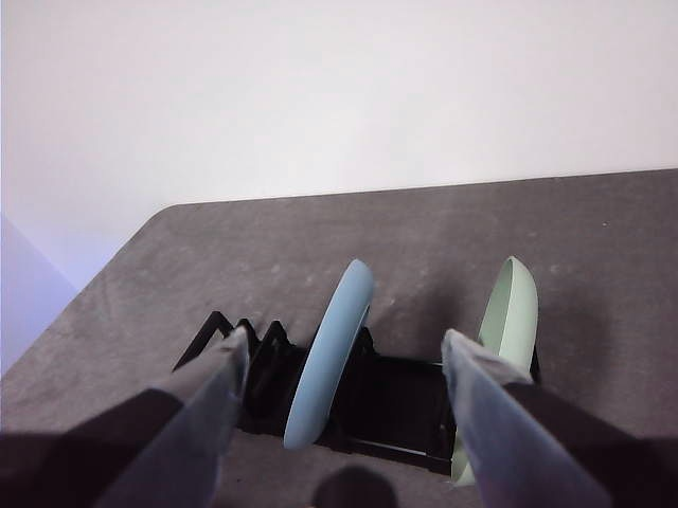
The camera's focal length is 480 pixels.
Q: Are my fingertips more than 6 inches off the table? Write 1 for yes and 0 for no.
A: 1
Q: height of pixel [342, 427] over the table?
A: about 1.5 inches
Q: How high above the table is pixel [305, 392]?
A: about 6.0 inches
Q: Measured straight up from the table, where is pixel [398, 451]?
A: about 0.7 inches
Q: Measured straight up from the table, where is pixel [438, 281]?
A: about 0.0 inches
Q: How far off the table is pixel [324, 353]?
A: about 6.7 inches
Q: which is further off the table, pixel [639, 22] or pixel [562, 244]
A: pixel [639, 22]
